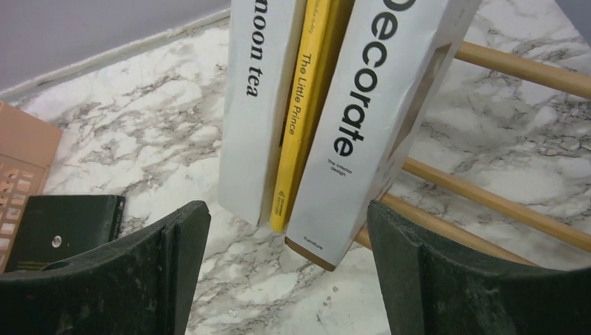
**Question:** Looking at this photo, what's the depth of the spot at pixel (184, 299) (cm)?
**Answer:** 12 cm

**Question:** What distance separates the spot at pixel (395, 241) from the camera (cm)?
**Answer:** 10 cm

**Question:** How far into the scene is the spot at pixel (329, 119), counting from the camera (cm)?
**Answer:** 16 cm

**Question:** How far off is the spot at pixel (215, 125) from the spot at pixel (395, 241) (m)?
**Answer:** 0.37 m

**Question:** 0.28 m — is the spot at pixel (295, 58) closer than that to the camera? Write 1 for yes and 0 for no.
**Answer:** 1

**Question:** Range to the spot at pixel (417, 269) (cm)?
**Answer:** 9 cm

